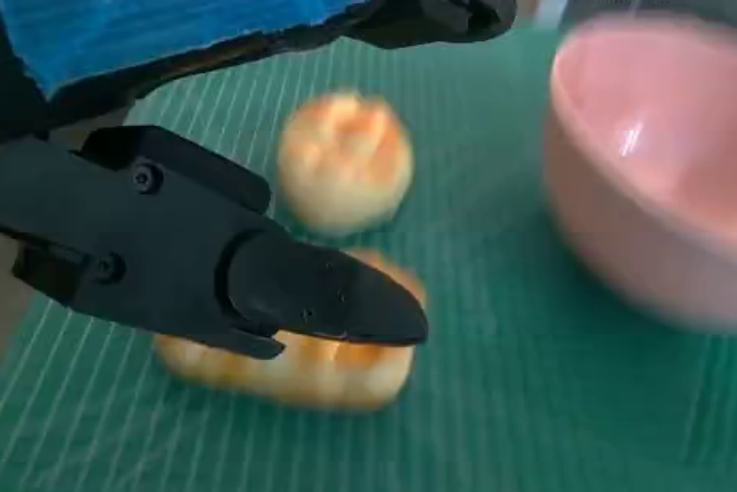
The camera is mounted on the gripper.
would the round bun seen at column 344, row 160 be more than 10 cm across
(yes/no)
no
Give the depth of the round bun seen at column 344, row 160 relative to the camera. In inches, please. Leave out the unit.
12
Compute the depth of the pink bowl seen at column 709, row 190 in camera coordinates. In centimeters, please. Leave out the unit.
40
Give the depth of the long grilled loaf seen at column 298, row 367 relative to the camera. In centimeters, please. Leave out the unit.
24
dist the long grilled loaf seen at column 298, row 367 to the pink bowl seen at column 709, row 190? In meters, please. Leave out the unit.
0.29
